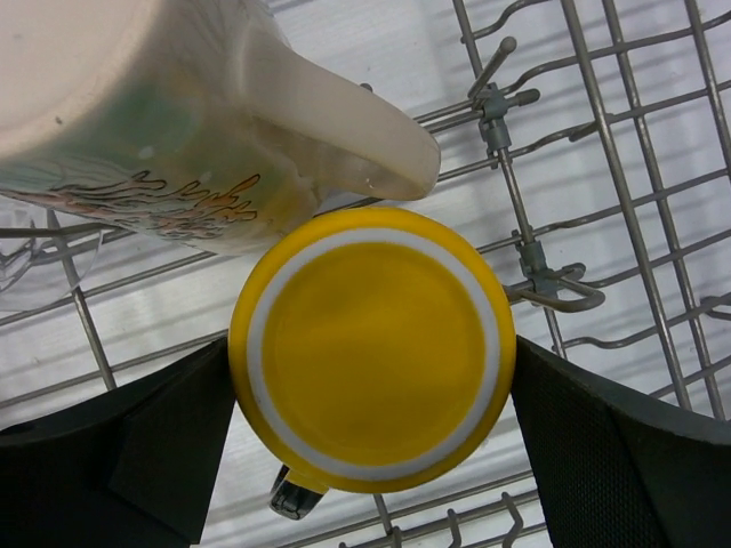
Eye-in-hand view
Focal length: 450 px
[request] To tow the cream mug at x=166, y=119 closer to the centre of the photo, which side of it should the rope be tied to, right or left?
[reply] Right
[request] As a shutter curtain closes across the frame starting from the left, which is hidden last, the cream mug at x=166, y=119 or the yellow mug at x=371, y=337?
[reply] The yellow mug
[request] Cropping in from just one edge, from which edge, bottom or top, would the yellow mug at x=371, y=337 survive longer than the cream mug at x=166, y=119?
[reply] Top
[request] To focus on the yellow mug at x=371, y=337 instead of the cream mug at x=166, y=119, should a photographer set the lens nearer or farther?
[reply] Farther
